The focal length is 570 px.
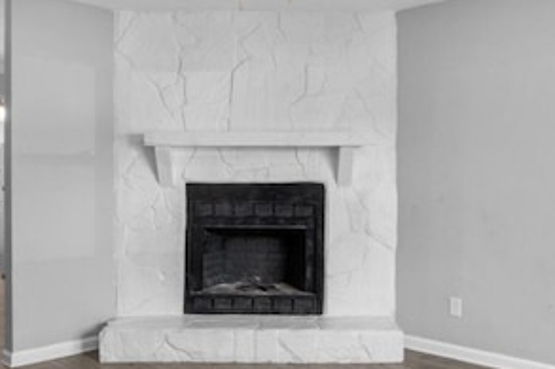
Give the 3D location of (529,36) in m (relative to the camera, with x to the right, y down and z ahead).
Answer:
(1.56, -0.93, 3.89)

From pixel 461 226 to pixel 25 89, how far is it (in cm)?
312

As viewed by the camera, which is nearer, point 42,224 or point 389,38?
point 42,224

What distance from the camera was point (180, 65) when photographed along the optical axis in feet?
13.9

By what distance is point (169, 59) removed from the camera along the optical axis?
13.8 ft

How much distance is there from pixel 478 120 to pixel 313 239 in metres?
1.39

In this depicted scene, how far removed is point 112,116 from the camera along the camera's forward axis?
412 centimetres

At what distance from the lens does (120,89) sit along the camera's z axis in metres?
4.13

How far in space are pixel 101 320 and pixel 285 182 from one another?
1.71 m

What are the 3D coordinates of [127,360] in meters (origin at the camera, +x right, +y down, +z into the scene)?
(-1.02, 1.19, 3.69)

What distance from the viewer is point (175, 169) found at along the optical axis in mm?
4204

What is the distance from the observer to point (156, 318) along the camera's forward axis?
4036 millimetres

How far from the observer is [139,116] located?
13.7 ft

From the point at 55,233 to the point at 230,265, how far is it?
141 cm

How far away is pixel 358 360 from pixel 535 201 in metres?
1.52

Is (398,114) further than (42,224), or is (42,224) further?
(398,114)

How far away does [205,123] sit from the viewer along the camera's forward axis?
13.9 ft

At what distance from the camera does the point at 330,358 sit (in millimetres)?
3871

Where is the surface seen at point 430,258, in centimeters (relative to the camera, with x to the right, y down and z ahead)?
(107, 54, 425)

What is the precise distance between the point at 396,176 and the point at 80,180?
7.66ft
